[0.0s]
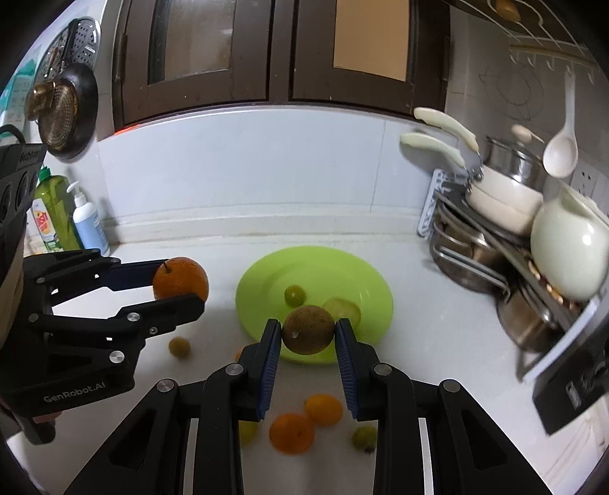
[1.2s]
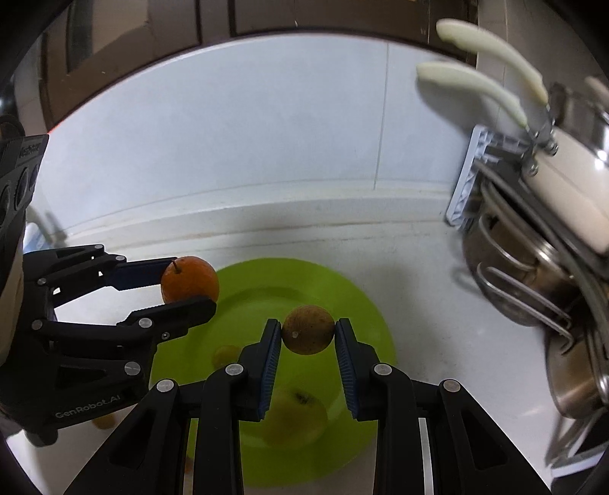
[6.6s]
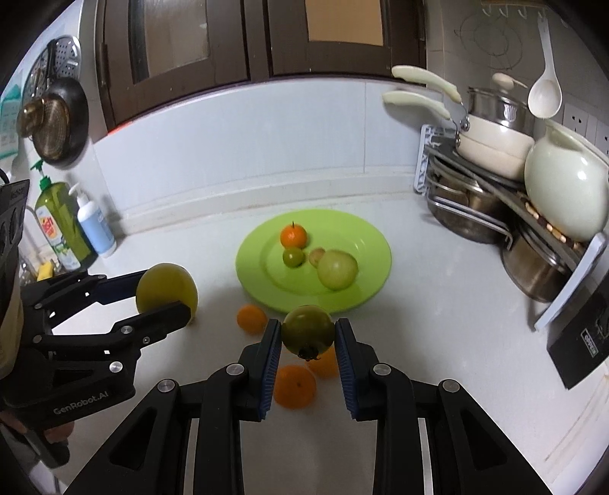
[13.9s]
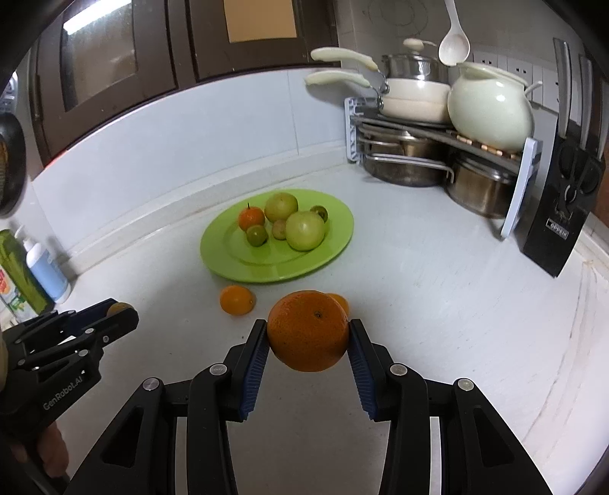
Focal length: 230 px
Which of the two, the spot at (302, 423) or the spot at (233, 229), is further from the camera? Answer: The spot at (233, 229)
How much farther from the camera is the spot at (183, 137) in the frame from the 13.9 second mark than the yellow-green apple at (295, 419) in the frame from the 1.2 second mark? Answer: 22.6 cm
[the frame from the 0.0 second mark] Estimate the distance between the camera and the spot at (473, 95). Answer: 30.8 cm
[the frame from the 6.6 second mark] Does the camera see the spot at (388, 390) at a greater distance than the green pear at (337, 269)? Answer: No
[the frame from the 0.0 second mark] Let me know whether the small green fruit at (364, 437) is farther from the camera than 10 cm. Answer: Yes
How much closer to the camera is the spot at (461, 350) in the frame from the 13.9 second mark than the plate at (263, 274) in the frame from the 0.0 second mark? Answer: 17.9 cm
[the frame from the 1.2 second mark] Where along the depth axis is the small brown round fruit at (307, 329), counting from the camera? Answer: 10.9 cm
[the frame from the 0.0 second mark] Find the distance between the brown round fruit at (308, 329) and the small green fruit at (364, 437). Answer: 15.3 cm
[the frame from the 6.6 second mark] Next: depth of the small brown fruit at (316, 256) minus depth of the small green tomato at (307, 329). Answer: 19.9 cm
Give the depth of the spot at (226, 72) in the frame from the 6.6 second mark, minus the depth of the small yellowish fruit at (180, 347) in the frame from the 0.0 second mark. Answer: 10.0 cm
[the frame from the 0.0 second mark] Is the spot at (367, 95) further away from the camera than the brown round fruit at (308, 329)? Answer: Yes
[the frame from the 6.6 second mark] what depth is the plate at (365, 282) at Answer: 28.5 cm
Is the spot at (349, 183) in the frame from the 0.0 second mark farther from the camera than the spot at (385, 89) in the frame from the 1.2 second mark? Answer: Yes
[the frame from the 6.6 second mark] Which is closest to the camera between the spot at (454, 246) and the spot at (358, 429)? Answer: The spot at (358, 429)
